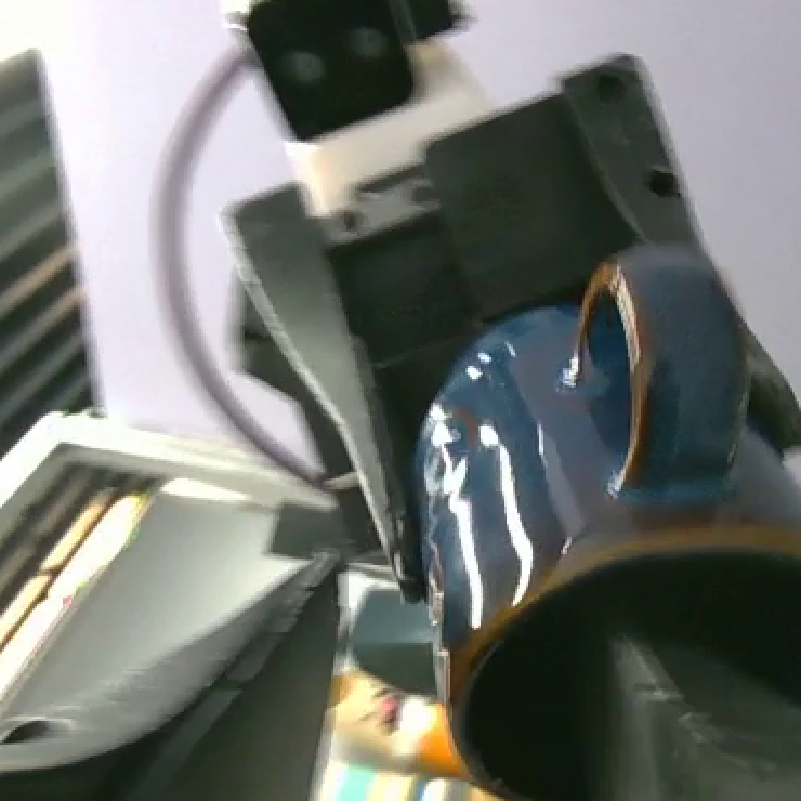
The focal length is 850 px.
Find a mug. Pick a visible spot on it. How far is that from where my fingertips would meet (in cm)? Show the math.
Where the fingertips would meet: pixel (455, 571), depth ≈ 14.9 cm
Mug: pixel (607, 496), depth ≈ 11.0 cm
Forward = object depth - fingertip depth = 11.0 - 14.9 = -3.9 cm
Right of the fingertips ≈ 2.1 cm
Down from the fingertips ≈ -1.4 cm
Straight-line distance = √(forward² + right² + down²) = √((-3.9)² + 2.1² + (-1.4)²) = 4.6 cm
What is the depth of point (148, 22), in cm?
63.4
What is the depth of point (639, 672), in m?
0.091
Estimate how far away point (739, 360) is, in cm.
10.3
